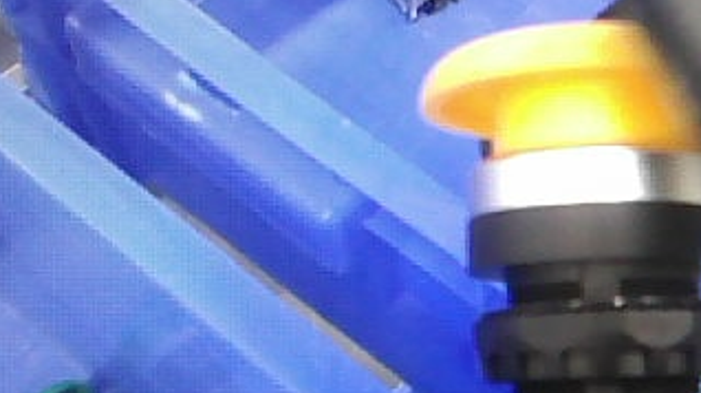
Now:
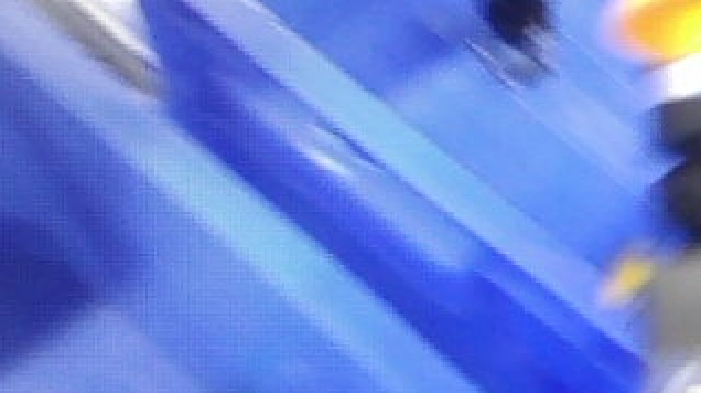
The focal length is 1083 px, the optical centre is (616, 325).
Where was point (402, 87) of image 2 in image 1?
[294, 21]
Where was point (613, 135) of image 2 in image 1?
hidden
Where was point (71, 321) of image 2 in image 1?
out of view
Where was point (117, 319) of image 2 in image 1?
out of view
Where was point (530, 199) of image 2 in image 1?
[437, 140]
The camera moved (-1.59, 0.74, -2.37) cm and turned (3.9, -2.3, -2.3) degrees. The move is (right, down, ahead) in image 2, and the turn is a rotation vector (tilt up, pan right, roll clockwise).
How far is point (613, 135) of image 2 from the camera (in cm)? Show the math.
In image 1: hidden, so can't triangulate
Depth ≈ 54.0 cm
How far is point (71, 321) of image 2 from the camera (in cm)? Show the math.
In image 1: out of view, so can't triangulate
Depth ≈ 44.6 cm
